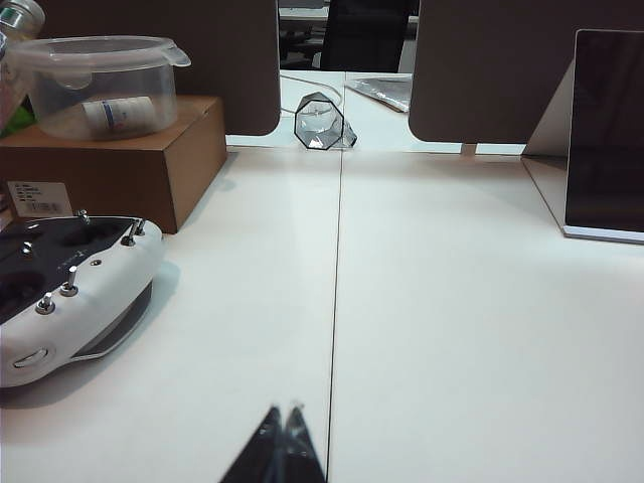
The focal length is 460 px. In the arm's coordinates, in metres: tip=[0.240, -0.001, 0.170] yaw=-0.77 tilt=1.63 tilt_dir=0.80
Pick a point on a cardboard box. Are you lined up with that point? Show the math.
Cardboard box: pixel (121, 161)
Spot straight below the gripper: below the picture
Gap right in the picture ≈ -0.192 m
Gap up in the picture ≈ 0.360 m
Picture right, in the arm's axes = (cos(yaw), sin(yaw)) = (cos(-0.77), sin(-0.77)) = (0.718, -0.696)
Picture up, in the arm's axes = (-sin(yaw), cos(yaw)) = (0.696, 0.718)
Move = gap right × picture right + gap up × picture up = -0.192 × (0.718, -0.696) + 0.360 × (0.696, 0.718) = (0.113, 0.392) m
Target = tip + move = (0.240, -0.001) + (0.113, 0.392) = (0.353, 0.391) m
Distance to move = √(0.113² + 0.392²) = 0.408 m
Lined up (within 0.02 m)? 0.408 ≥ 0.02, so no
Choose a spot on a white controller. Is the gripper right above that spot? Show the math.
White controller: pixel (65, 292)
Spot straight below the gripper: below the picture
Gap right in the picture ≈ -0.156 m
Gap up in the picture ≈ 0.178 m
Picture right, in the arm's axes = (cos(yaw), sin(yaw)) = (cos(-0.77), sin(-0.77)) = (0.718, -0.696)
Picture up, in the arm's axes = (-sin(yaw), cos(yaw)) = (0.696, 0.718)
Move = gap right × picture right + gap up × picture up = -0.156 × (0.718, -0.696) + 0.178 × (0.696, 0.718) = (0.012, 0.236) m
Target = tip + move = (0.240, -0.001) + (0.012, 0.236) = (0.252, 0.235) m
Distance to move = √(0.012² + 0.236²) = 0.236 m
Lined up (within 0.02 m)? 0.236 ≥ 0.02, so no
